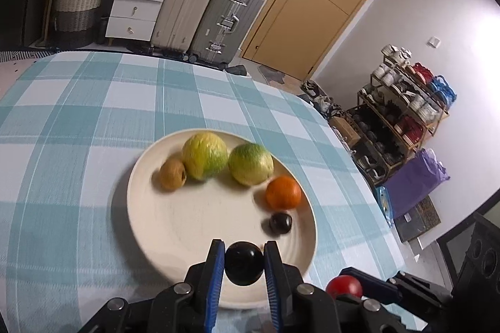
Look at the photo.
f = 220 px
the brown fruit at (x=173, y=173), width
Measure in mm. I'd estimate 27mm.
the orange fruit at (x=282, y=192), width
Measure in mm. I'd estimate 41mm.
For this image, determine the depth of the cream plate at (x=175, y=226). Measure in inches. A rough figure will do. 7in.
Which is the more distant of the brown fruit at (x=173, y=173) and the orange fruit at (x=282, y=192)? Probably the orange fruit.
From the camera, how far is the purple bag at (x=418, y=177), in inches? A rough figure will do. The purple bag at (x=418, y=177) sits about 44in away.
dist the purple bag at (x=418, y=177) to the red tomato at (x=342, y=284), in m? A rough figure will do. The distance is about 1.44m.
